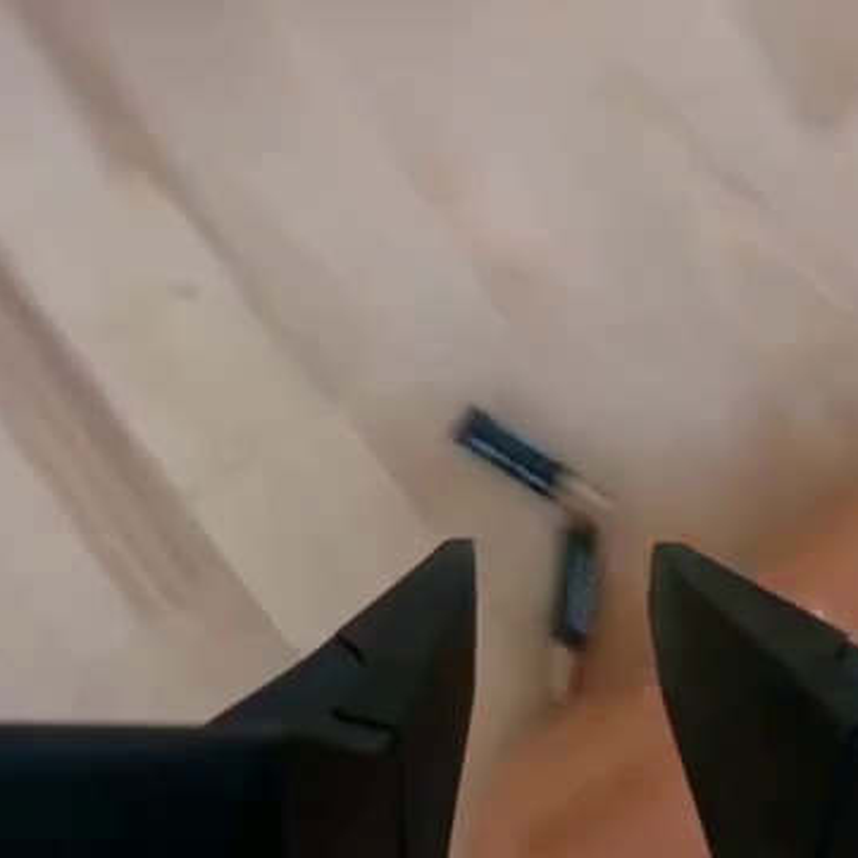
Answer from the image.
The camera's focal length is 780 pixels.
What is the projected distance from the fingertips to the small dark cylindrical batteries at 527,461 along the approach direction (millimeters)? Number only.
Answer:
86
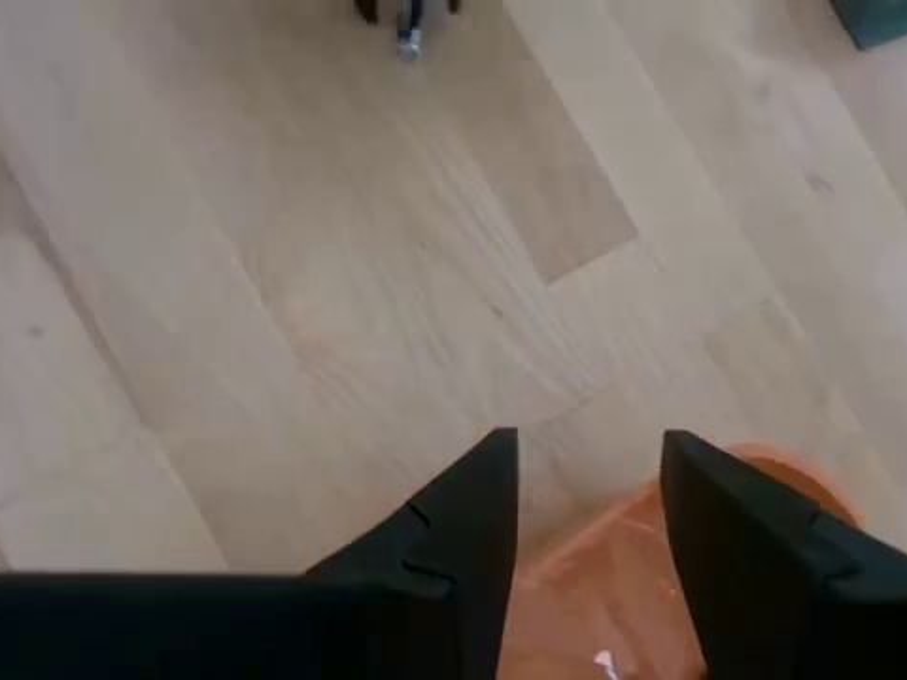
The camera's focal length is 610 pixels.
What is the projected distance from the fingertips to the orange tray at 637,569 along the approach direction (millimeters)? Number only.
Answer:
85
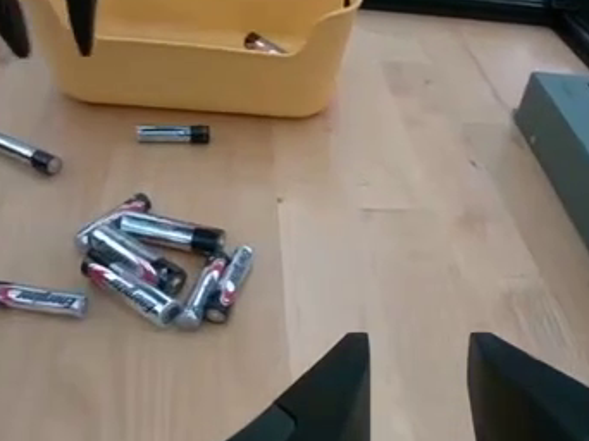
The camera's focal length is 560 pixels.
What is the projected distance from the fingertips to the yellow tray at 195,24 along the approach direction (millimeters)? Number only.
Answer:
366
